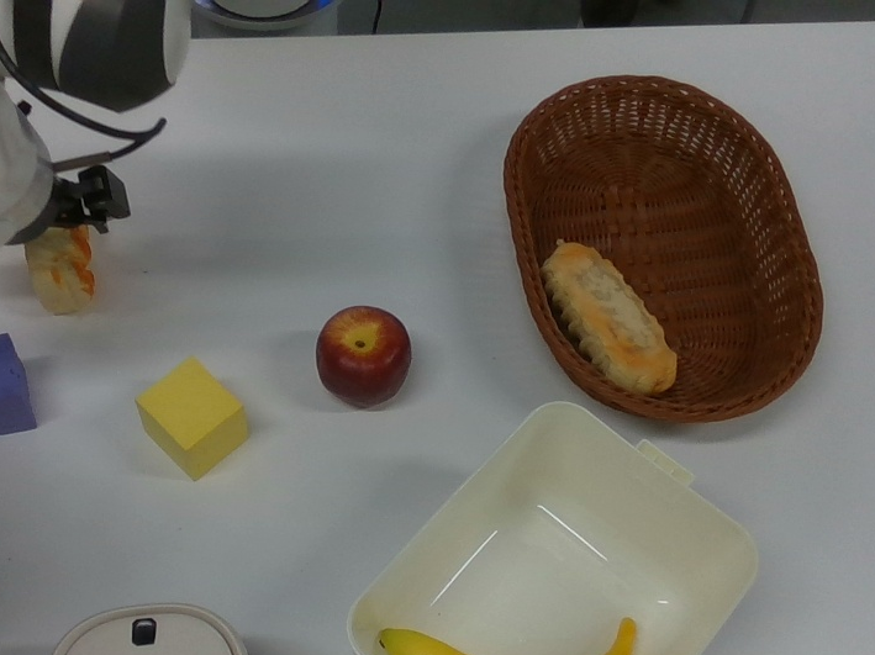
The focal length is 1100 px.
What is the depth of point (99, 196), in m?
0.820
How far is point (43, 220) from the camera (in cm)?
78.8
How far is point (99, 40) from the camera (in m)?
0.617
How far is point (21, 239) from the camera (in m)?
0.793
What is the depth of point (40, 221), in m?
0.780
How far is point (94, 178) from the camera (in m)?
0.822
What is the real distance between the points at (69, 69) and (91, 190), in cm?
19.3
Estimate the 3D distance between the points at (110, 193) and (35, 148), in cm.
13.6
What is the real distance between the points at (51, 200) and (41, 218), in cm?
1.5
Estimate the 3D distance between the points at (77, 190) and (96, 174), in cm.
1.9
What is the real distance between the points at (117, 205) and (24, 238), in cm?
8.7
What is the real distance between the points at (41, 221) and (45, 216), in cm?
0.5
